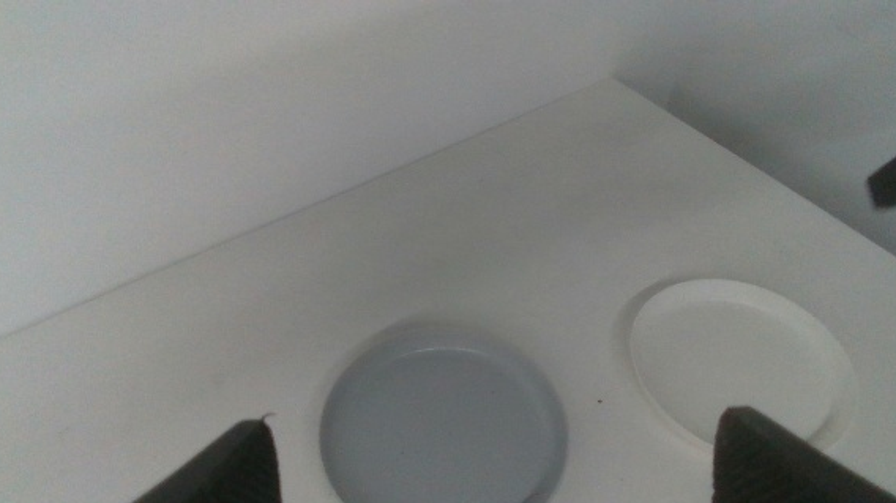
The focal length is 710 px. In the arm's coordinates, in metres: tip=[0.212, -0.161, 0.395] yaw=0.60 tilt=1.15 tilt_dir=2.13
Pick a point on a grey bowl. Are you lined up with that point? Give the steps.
Grey bowl: at (439, 442)
Going straight down, the gripper lands: below the image
Gap right in the image ~ -0.002 m
Gap up in the image ~ 0.232 m
Image right, in the arm's axes = (cos(yaw), sin(yaw)) = (cos(0.60), sin(0.60)) = (0.825, 0.565)
Image up, in the arm's axes = (-sin(yaw), cos(yaw)) = (-0.565, 0.825)
Move = gap right * image right + gap up * image up = -0.002 * (0.825, 0.565) + 0.232 * (-0.565, 0.825) = (-0.133, 0.190) m
New position = tip + move = (0.212, -0.161) + (-0.133, 0.190) = (0.079, 0.029) m
Length of the move = sqrt((-0.133)**2 + 0.190**2) = 0.232 m
Lined up (within 0.02 m)? 0.232 >= 0.02, so no
